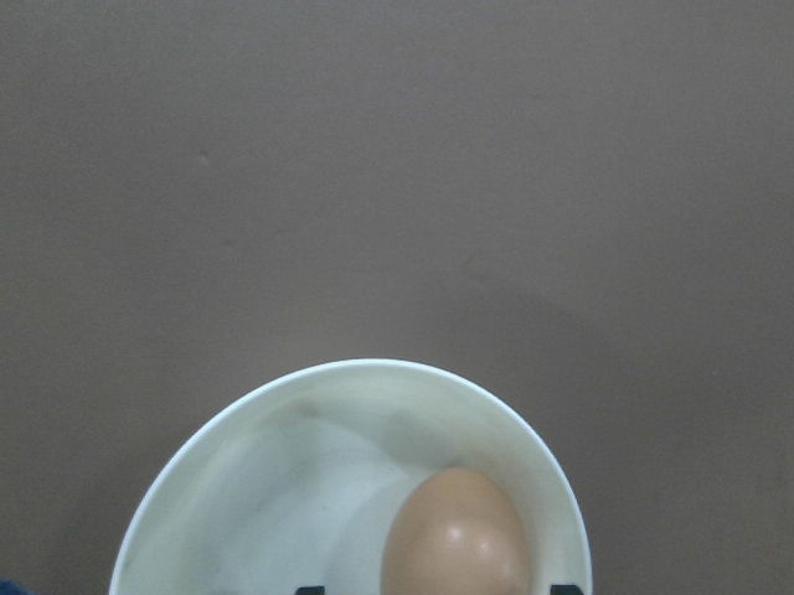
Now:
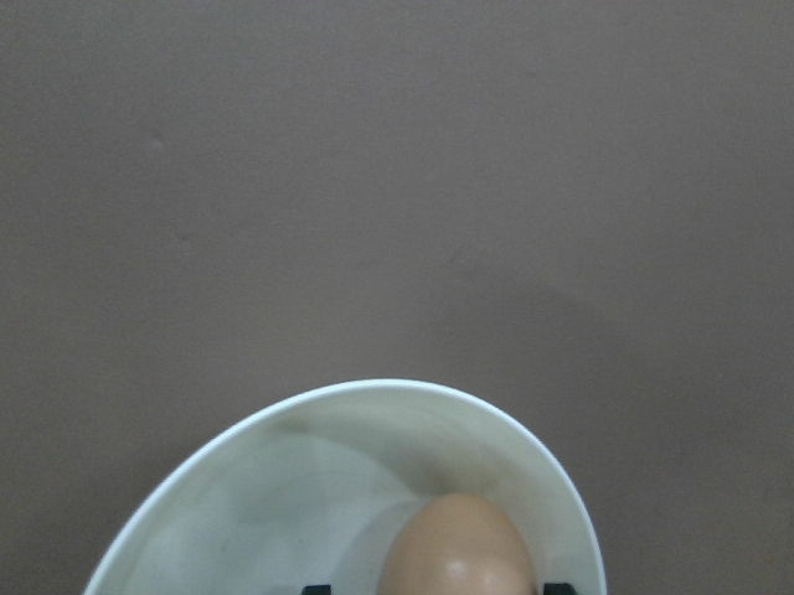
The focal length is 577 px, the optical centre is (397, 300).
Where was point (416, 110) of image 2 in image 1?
[433, 130]
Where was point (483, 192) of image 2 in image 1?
[493, 204]
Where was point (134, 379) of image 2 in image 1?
[181, 368]
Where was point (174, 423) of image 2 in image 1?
[216, 408]
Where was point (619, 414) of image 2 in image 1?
[619, 408]
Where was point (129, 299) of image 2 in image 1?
[178, 297]
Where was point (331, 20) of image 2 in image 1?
[358, 49]
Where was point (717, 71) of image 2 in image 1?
[711, 92]
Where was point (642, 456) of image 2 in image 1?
[640, 447]
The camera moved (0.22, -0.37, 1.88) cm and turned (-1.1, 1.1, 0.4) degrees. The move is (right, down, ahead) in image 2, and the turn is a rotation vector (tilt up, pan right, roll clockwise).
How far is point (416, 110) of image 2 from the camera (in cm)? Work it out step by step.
In image 1: (433, 130)
Lens distortion: small
Corrected for the turn = (433, 130) rotated by (1.1, -1.1, -0.4) degrees = (421, 118)
Shift in y = 118 - 110 = 8 px, too small to triangulate
Depth by eye ~ 18.4 cm
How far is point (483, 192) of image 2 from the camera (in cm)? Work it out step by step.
In image 1: (493, 204)
Lens distortion: small
Corrected for the turn = (493, 204) rotated by (1.1, -1.1, -0.4) degrees = (481, 192)
Shift in x = 481 - 483 = -2 px, too small to triangulate
Depth by eye ~ 18.8 cm
